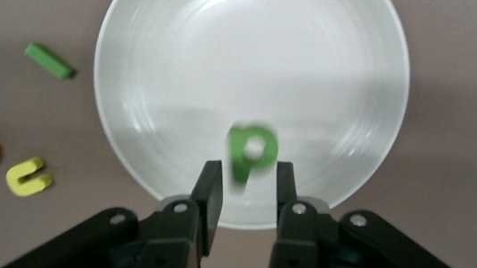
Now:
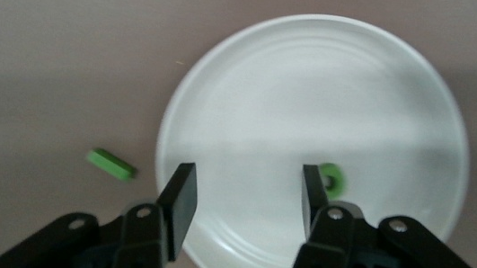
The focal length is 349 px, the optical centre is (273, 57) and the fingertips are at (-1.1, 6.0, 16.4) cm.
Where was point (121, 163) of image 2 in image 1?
[61, 62]
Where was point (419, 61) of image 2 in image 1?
out of view
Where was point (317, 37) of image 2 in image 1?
out of view
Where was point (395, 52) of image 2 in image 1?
out of view
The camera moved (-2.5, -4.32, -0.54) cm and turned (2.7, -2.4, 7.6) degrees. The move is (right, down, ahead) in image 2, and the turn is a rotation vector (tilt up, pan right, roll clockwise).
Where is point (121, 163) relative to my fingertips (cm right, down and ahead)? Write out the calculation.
In image 1: (61, 62)
Lens distortion: small
Corrected for the turn = (61, 62) rotated by (-2.7, 2.4, -7.6) degrees = (83, 105)
Disparity in y = 105 - 163 = -58 px
Pixels from centre = 105 - 57 = 48 px
Depth = (focal length · move down - pixels from centre · move ahead) / disparity = (349 · (-4.32) - 48 · (-0.54)) / (-58) = (-1507.68 - (-25.92)) / (-58) = -1481.76 / (-58) = 25.5 cm
Right of the camera ≈ -11.2 cm
Down from the camera ≈ 7.9 cm
Offset = (right, down, depth) - fingertips = (-11.2, 7.9, 25.5) - (-1.1, 6.0, 16.4) = (-10.1, 1.9, 9.1) cm
Between the fingers? no
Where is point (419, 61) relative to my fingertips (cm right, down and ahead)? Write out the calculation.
In image 1: out of view, so can't triangulate
Estimated depth ≈ 21.7 cm
Right of the camera = (x - centre x) · depth / focal length = (419 - 273) · 21.7 / 349 = 9.1 cm
Down from the camera = (y - centre y) · depth / focal length = (61 - 57) · 21.7 / 349 = 0.2 cm
Offset = (right, down, depth) - fingertips = (9.1, 0.2, 21.7) - (-1.1, 6.0, 16.4) = (10.2, -5.8, 5.3) cm
Between the fingers? no
